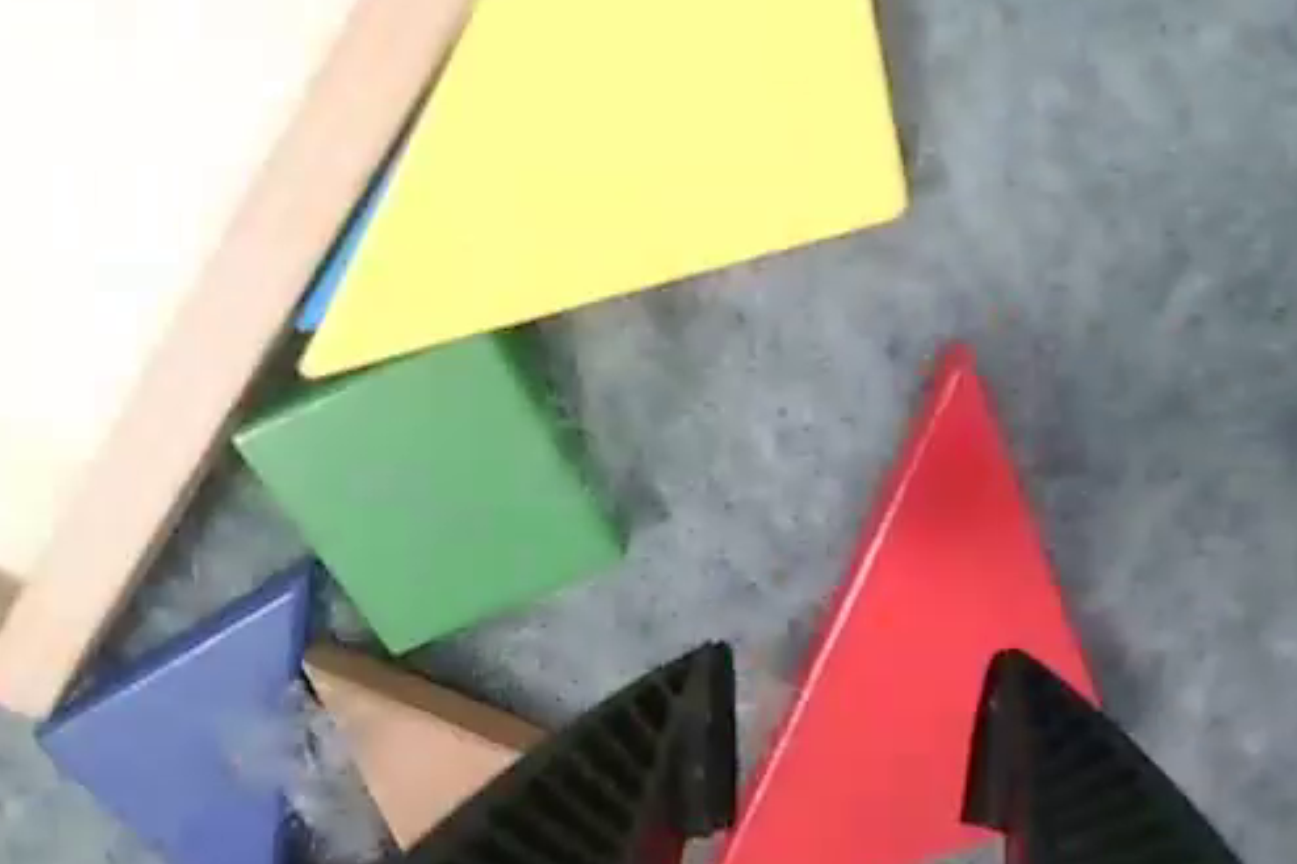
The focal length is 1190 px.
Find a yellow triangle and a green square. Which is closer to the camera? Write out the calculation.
Yellow triangle: at (660, 108), depth ≈ 12.9 cm
Green square: at (426, 474), depth ≈ 15.0 cm
Depths: 12.9 < 15.0
Closer: yellow triangle
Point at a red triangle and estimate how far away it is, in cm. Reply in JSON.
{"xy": [851, 802], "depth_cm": 17.0}
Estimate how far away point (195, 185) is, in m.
0.14
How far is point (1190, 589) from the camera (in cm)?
16.1
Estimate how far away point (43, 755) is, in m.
0.18
